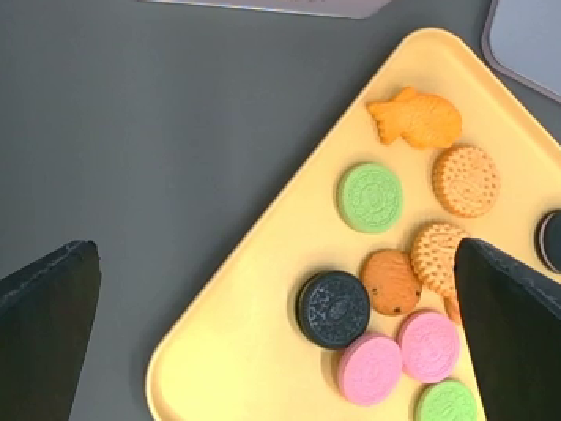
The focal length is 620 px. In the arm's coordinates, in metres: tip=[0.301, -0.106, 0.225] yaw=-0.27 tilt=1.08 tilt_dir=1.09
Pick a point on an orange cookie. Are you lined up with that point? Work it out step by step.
Orange cookie: pixel (391, 281)
Going straight down, the gripper lands at: (147, 271)
Offset right in the picture ≈ 0.150 m
Offset up in the picture ≈ -0.006 m
Picture right, in the arm's axes = (cos(yaw), sin(yaw)) = (cos(-0.27), sin(-0.27)) = (0.964, -0.267)
Picture up, in the arm's axes = (-sin(yaw), cos(yaw)) = (0.267, 0.964)
Move = offset right * picture right + offset up * picture up = 0.150 * (0.964, -0.267) + (-0.006) * (0.267, 0.964) = (0.143, -0.046) m
Target = tip + move = (0.301, -0.106) + (0.143, -0.046) = (0.444, -0.152) m
Distance to move = sqrt(0.143^2 + (-0.046)^2) = 0.150 m
Lined up (within 0.02 m)? 0.150 >= 0.02, so no
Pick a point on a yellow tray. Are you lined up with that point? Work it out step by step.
Yellow tray: pixel (243, 391)
Going straight down, the gripper lands at: (147, 271)
Offset right in the picture ≈ 0.056 m
Offset up in the picture ≈ -0.068 m
Picture right, in the arm's axes = (cos(yaw), sin(yaw)) = (cos(-0.27), sin(-0.27)) = (0.964, -0.267)
Picture up, in the arm's axes = (-sin(yaw), cos(yaw)) = (0.267, 0.964)
Move = offset right * picture right + offset up * picture up = 0.056 * (0.964, -0.267) + (-0.068) * (0.267, 0.964) = (0.036, -0.081) m
Target = tip + move = (0.301, -0.106) + (0.036, -0.081) = (0.337, -0.187) m
Distance to move = sqrt(0.036^2 + (-0.081)^2) = 0.089 m
Lined up (within 0.02 m)? 0.089 >= 0.02, so no
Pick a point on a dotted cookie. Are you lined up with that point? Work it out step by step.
Dotted cookie: pixel (432, 254)
Going straight down, the gripper lands at: (147, 271)
Offset right in the picture ≈ 0.173 m
Offset up in the picture ≈ 0.011 m
Picture right, in the arm's axes = (cos(yaw), sin(yaw)) = (cos(-0.27), sin(-0.27)) = (0.964, -0.267)
Picture up, in the arm's axes = (-sin(yaw), cos(yaw)) = (0.267, 0.964)
Move = offset right * picture right + offset up * picture up = 0.173 * (0.964, -0.267) + 0.011 * (0.267, 0.964) = (0.170, -0.036) m
Target = tip + move = (0.301, -0.106) + (0.170, -0.036) = (0.471, -0.142) m
Distance to move = sqrt(0.170^2 + (-0.036)^2) = 0.174 m
Lined up (within 0.02 m)? 0.174 >= 0.02, so no
